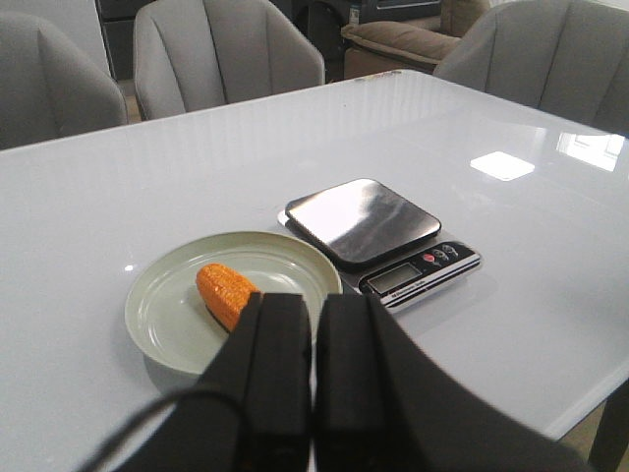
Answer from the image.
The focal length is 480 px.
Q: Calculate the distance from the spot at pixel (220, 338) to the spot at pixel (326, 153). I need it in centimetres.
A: 42.0 cm.
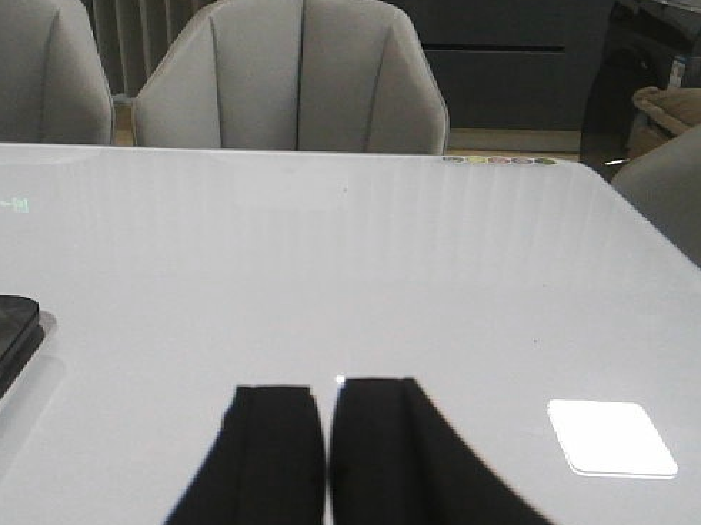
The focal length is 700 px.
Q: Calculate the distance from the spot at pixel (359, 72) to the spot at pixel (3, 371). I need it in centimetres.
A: 83.8 cm.
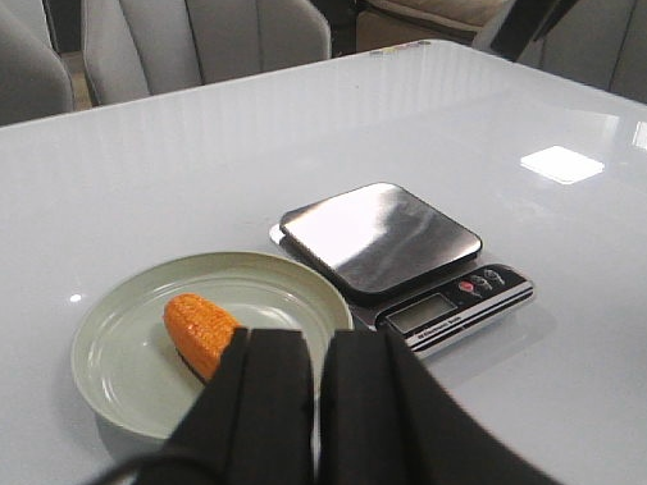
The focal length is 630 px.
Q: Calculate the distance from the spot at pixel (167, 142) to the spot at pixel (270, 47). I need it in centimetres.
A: 54.6 cm.
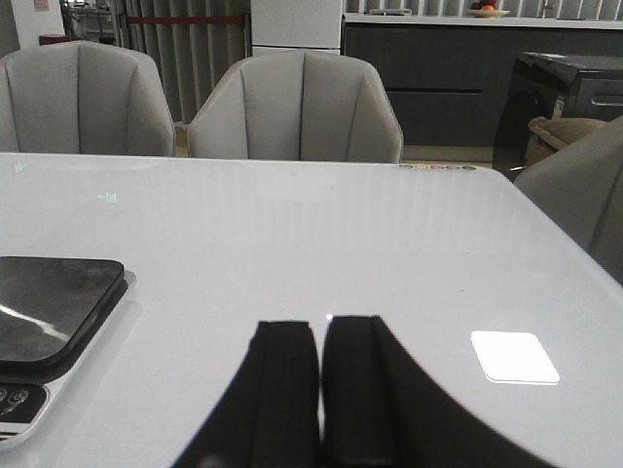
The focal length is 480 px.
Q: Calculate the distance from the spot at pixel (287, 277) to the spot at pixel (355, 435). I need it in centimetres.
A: 42.9 cm.
